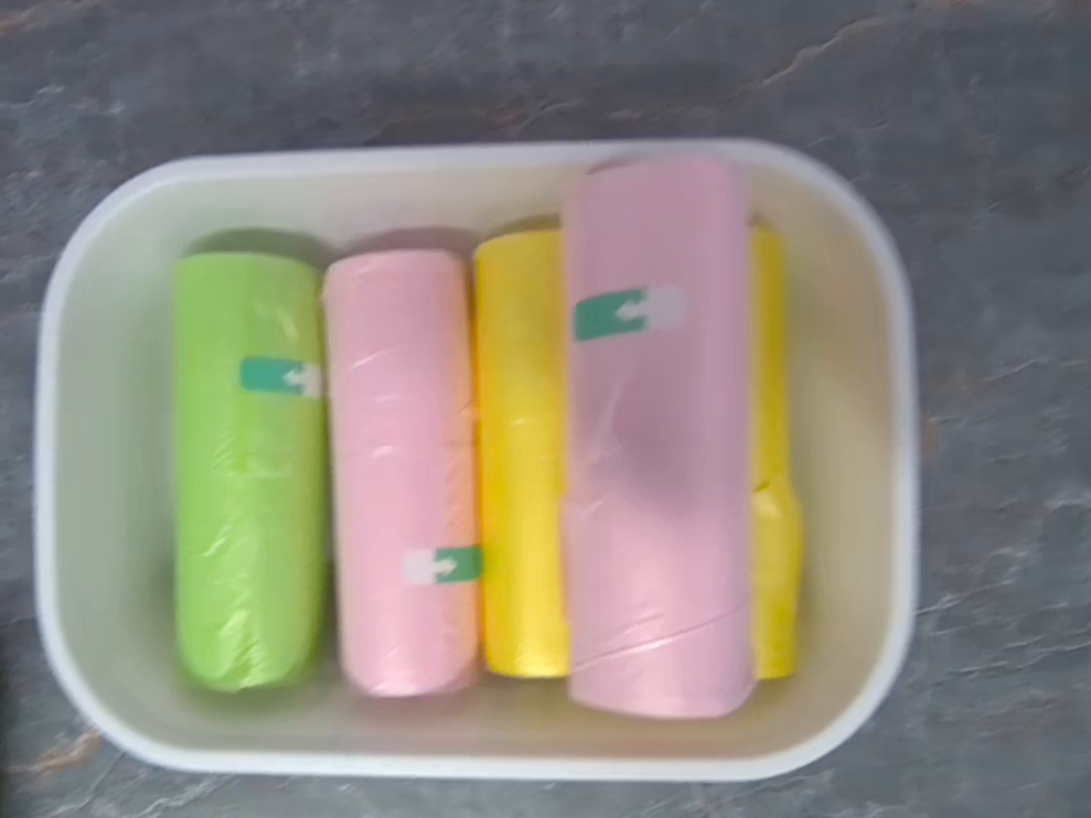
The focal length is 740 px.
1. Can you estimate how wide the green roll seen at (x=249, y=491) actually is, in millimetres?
47 mm.
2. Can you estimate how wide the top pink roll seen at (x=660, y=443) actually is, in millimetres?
47 mm.
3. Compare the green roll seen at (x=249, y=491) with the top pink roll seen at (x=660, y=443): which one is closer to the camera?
The top pink roll.
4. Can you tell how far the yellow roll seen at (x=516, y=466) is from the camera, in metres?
0.224 m.
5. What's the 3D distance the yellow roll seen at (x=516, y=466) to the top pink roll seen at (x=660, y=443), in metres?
0.053 m.
